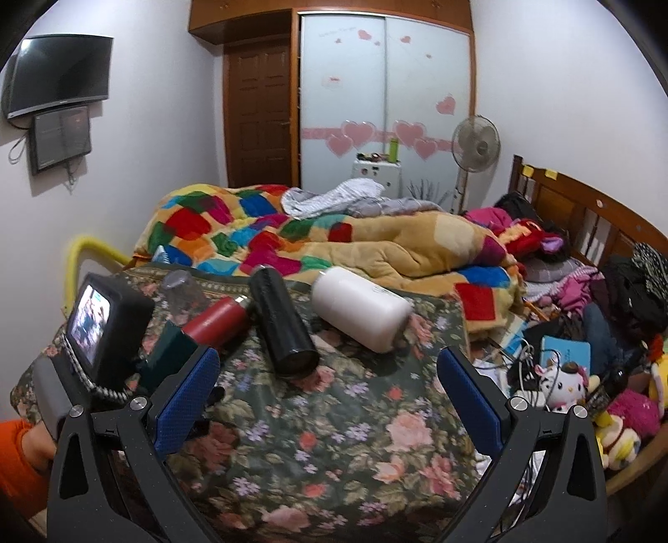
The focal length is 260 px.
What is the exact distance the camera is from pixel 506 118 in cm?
120.1

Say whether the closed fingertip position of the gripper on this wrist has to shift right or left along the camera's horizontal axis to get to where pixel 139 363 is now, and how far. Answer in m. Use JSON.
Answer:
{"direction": "left", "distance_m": 0.112}

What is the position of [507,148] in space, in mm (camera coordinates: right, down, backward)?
(1241, -870, -1287)

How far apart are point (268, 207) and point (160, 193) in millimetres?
1243

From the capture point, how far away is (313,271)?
2.175ft

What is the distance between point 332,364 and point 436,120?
217.7 cm

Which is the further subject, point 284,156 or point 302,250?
point 284,156

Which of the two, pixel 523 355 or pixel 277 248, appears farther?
pixel 277 248

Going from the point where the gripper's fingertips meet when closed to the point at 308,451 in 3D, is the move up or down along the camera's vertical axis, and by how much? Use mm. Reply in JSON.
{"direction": "down", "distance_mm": 152}

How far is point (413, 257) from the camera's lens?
67.2 cm

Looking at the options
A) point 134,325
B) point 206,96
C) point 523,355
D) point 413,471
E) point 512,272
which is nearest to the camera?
point 134,325

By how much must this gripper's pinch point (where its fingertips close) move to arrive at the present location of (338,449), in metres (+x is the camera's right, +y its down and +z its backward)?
(0.013, 0.151, -0.104)

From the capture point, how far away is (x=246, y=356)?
0.339 metres

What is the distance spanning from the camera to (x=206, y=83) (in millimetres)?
1892

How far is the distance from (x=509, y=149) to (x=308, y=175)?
5.271ft

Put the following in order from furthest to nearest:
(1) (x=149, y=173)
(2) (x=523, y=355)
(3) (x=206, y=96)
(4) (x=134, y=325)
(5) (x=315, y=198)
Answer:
(3) (x=206, y=96) → (1) (x=149, y=173) → (5) (x=315, y=198) → (2) (x=523, y=355) → (4) (x=134, y=325)

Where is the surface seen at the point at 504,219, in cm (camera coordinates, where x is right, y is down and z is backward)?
(90.2, -28.5, -105.6)

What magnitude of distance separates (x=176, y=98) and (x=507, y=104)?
2.562m

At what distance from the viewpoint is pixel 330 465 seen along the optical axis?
0.217 meters

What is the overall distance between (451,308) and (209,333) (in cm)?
42.9

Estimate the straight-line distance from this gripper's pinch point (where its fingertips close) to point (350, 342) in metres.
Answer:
0.243

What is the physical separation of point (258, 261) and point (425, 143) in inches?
73.67

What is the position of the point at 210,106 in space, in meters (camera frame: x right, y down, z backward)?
(-1.229, -1.799, -2.104)

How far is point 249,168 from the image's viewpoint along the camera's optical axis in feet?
8.588

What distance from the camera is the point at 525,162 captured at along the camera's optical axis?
1107mm

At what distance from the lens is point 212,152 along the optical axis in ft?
7.813

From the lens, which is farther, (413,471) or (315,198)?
(315,198)
